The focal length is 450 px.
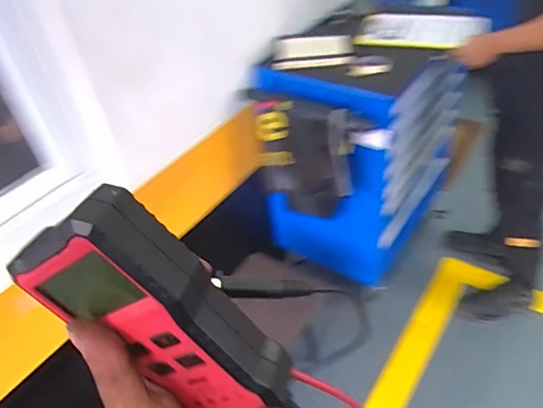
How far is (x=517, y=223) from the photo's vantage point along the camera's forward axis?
5.761ft

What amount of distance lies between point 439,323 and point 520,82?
901 mm

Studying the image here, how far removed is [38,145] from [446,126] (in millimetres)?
1562

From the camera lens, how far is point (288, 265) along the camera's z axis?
72.57 inches

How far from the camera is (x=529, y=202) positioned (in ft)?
5.42

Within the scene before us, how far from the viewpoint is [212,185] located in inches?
56.04

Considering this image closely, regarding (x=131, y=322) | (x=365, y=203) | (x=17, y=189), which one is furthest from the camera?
(x=365, y=203)

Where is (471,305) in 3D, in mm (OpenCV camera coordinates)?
(797, 403, 1789)

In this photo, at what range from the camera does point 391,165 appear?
1398 millimetres

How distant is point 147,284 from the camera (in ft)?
0.65

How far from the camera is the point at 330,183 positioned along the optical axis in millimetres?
1377

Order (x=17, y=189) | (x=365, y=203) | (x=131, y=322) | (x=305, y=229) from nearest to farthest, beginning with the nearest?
(x=131, y=322), (x=17, y=189), (x=365, y=203), (x=305, y=229)

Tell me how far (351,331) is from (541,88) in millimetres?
1151

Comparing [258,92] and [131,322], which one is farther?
[258,92]

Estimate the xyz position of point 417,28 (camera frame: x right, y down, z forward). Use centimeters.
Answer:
(45.4, -54.5, 139.5)

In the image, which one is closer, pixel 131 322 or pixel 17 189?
pixel 131 322

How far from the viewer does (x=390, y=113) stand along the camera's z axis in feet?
4.07

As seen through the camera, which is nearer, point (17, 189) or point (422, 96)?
point (17, 189)

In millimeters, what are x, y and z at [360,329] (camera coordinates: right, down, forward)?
(377, 532, 1907)

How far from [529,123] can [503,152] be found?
6.20 inches

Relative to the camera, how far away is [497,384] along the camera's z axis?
1.68 m

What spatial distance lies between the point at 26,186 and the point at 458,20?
1332 mm

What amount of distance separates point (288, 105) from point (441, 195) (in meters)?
1.06
